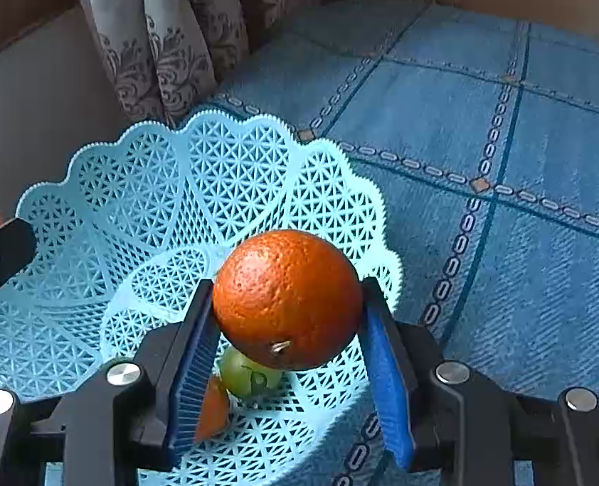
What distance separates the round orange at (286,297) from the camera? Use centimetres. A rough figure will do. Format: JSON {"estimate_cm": 10}
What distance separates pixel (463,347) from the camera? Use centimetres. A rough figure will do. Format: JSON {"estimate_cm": 20}
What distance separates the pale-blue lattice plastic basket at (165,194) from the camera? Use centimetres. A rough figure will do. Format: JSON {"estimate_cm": 26}
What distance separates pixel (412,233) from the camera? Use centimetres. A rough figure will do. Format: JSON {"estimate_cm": 25}
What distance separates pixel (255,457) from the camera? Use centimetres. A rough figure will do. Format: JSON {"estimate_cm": 16}
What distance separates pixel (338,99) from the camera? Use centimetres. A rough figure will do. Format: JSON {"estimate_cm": 33}
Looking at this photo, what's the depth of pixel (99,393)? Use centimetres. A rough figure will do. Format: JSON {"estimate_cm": 7}
